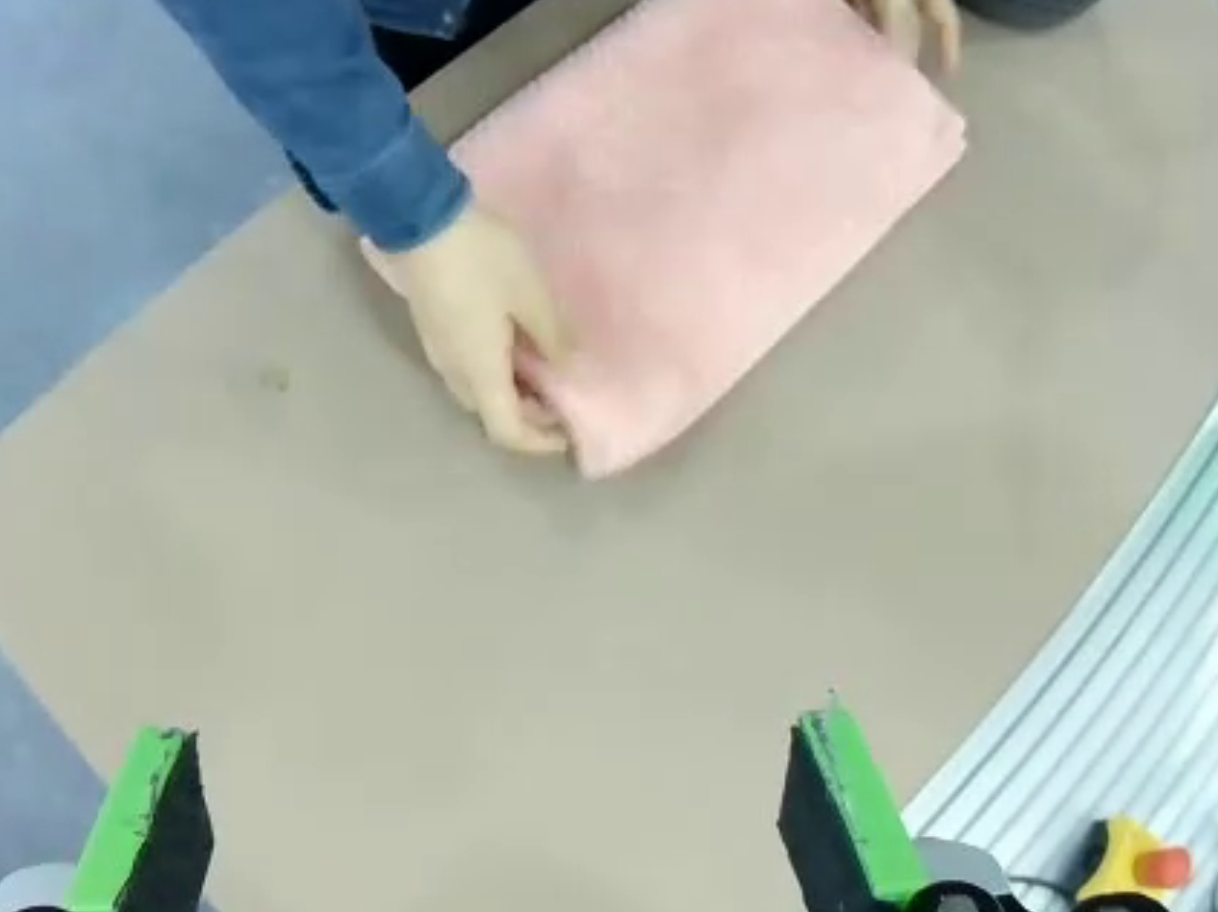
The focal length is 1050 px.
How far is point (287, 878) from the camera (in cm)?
61.9
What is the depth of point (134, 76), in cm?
168.9
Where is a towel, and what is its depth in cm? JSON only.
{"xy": [711, 163], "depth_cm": 69.6}
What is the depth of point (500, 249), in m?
0.56
